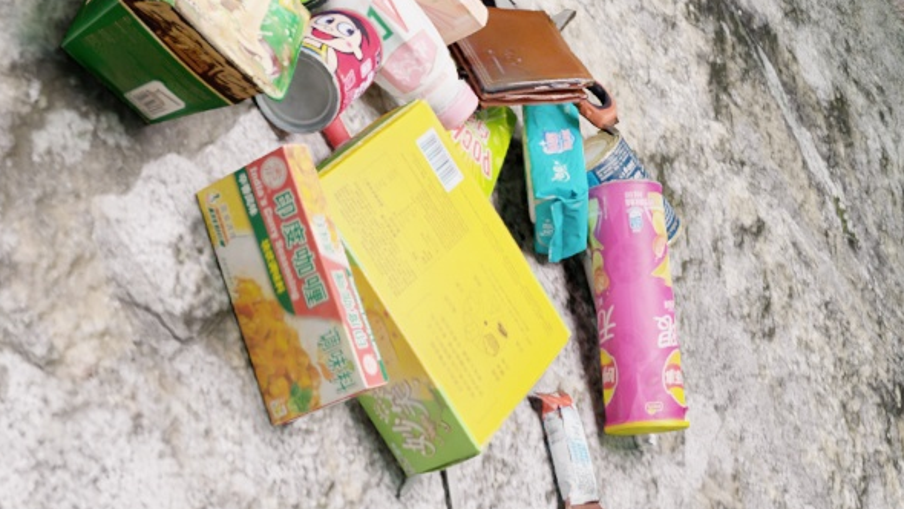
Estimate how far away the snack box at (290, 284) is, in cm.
86.1
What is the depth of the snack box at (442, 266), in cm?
96.0
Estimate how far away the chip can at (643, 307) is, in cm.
120.4
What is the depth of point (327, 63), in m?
0.964
